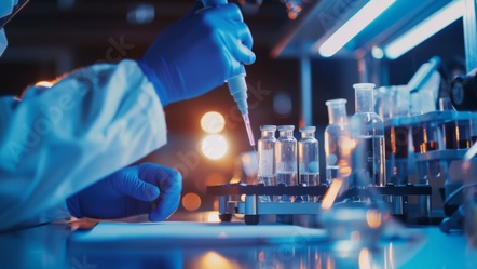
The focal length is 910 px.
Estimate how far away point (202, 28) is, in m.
1.00
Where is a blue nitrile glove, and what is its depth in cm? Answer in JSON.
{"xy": [199, 53], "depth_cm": 99.9}
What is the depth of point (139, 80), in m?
0.96
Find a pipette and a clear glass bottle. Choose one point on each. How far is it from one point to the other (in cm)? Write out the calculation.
Pipette: at (239, 79), depth ≈ 105.3 cm
Clear glass bottle: at (367, 139), depth ≈ 109.0 cm
Difference in the image plane ≈ 17.1 cm
Depth difference = 109.0 - 105.3 = 3.7 cm
Distance = sqrt(difference in the image plane^2 + depth difference^2) = sqrt(17.1^2 + 3.7^2) = 17.5 cm
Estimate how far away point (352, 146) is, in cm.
90.3
